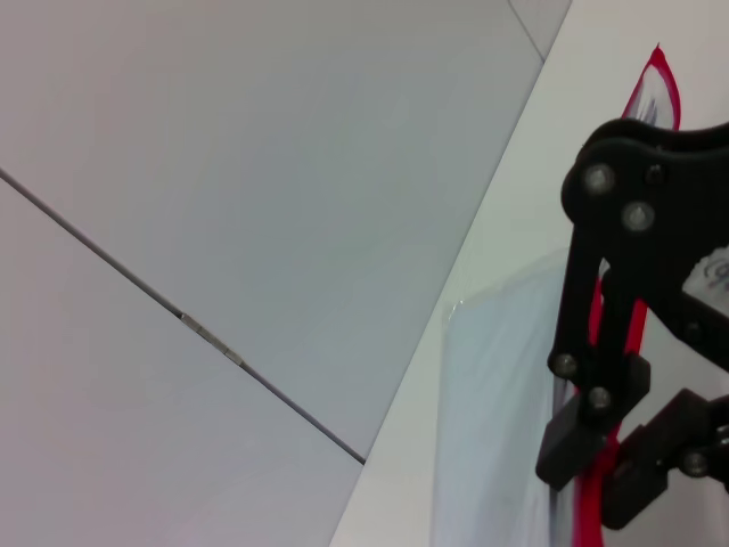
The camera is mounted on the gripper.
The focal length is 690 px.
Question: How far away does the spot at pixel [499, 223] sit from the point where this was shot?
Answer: 512mm

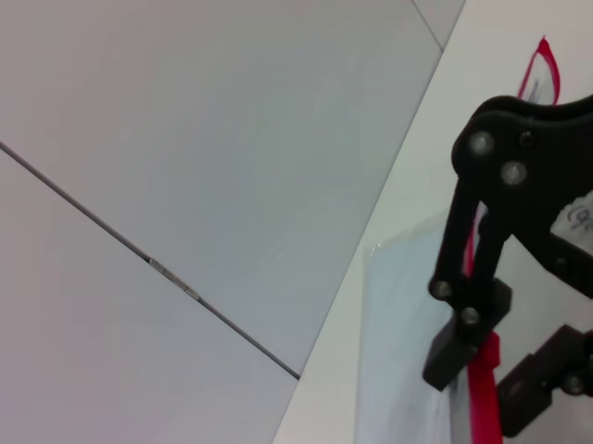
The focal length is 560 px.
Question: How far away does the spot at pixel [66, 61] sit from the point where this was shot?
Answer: 330mm

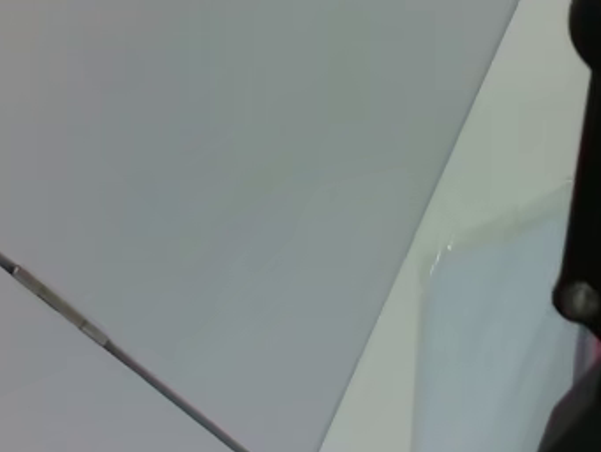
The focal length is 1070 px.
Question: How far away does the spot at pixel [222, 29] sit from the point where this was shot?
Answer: 425mm

